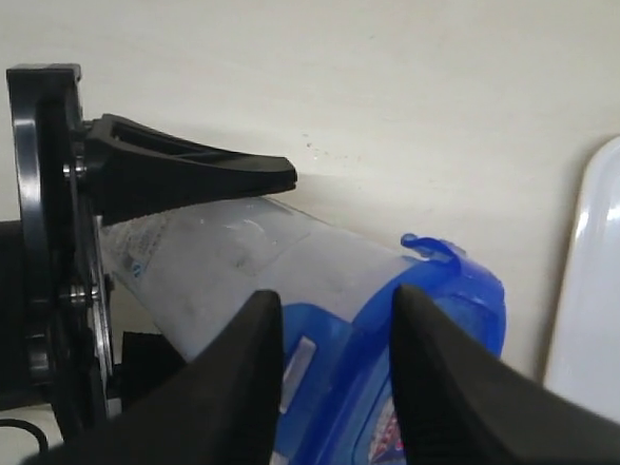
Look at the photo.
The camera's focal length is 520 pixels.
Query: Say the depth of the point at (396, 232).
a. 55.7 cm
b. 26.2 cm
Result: b
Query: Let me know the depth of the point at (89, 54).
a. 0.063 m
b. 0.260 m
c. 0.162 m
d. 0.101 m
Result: b
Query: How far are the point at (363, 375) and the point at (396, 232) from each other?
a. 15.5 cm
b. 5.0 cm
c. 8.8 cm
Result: a
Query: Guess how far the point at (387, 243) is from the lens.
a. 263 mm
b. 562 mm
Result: a
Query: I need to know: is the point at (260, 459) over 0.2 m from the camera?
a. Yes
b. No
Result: b
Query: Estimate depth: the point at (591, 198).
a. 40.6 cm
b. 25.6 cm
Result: b
